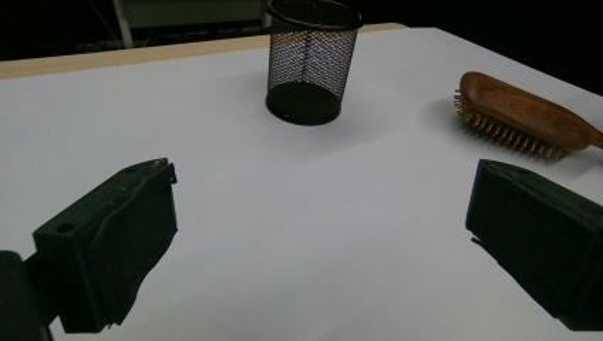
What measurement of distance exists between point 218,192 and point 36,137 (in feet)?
0.547

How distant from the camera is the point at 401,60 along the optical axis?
0.480 m

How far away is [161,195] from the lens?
0.085 metres

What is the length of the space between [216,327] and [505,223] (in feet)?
0.485

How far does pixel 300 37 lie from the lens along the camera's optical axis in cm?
25.8

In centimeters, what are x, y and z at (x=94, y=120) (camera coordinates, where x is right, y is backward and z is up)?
(-19.1, -28.3, 4.7)

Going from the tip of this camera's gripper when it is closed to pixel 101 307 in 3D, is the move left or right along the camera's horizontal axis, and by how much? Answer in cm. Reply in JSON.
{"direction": "left", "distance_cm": 5.2}

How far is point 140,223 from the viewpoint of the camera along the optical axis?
0.249 feet

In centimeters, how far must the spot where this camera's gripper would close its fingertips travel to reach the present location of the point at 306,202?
12.9

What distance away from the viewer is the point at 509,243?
0.077 meters

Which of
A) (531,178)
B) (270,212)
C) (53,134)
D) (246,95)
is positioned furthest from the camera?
(246,95)

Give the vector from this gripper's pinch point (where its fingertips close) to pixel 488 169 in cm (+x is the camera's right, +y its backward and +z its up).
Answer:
(4.1, 2.7, 0.2)

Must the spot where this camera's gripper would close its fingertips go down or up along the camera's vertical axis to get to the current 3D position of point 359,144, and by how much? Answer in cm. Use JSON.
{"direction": "up", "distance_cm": 2.8}

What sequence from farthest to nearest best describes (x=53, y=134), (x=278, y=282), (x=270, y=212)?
(x=53, y=134)
(x=270, y=212)
(x=278, y=282)

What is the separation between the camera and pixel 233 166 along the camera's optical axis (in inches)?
10.18

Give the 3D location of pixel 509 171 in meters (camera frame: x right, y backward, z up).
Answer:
(0.055, -0.081, 0.000)

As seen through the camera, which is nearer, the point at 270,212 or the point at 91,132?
the point at 270,212

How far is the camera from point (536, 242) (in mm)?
70

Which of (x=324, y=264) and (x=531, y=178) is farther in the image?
(x=324, y=264)

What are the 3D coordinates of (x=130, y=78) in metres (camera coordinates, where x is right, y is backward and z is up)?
(-0.193, -0.345, 0.103)

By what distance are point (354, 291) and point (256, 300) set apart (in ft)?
0.195

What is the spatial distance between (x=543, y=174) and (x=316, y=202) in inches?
9.38

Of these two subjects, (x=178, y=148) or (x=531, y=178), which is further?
(x=178, y=148)

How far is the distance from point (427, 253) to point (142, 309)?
0.182 metres

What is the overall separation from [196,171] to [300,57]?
132mm

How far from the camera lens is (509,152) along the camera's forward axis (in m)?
0.324

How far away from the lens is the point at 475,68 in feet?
1.612
